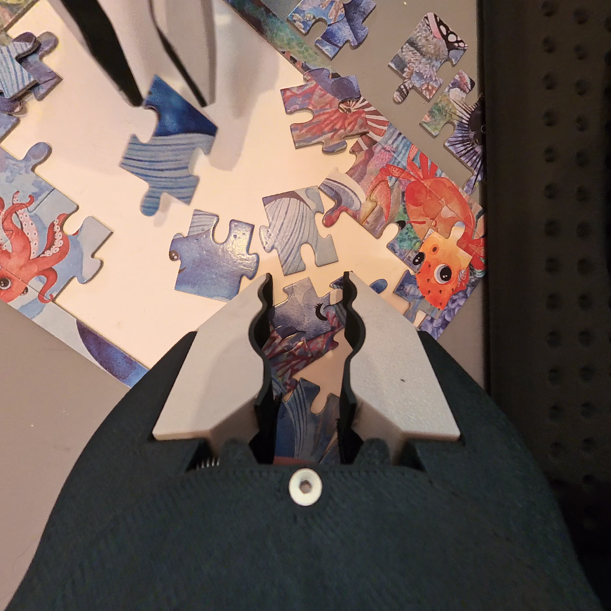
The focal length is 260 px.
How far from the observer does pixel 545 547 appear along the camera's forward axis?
45mm

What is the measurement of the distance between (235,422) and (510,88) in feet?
0.738

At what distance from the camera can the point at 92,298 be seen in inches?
5.47

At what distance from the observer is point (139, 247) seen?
5.58 inches

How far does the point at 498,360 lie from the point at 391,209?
111 millimetres

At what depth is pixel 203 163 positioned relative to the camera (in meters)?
0.146

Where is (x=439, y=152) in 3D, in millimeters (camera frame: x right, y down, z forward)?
(84, -96, 164)

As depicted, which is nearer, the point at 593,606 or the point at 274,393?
the point at 593,606

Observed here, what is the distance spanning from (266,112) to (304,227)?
2.69 inches

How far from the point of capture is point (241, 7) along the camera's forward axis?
0.145m

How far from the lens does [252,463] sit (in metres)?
0.057

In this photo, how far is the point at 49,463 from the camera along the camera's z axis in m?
0.136

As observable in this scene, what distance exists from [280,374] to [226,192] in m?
0.106

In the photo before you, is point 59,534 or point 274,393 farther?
point 274,393

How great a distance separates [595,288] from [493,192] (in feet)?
0.267

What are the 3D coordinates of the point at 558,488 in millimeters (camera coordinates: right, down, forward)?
(144, 103, 149)

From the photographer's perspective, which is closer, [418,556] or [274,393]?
[418,556]

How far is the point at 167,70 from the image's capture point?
0.452ft

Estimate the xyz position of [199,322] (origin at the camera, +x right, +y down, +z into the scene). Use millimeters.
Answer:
(-58, 9, 146)

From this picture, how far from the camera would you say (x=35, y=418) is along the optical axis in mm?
135

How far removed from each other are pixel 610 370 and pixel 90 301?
0.972 ft

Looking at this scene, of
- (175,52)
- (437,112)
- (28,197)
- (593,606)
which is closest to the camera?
(593,606)

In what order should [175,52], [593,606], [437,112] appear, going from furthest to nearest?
1. [437,112]
2. [175,52]
3. [593,606]
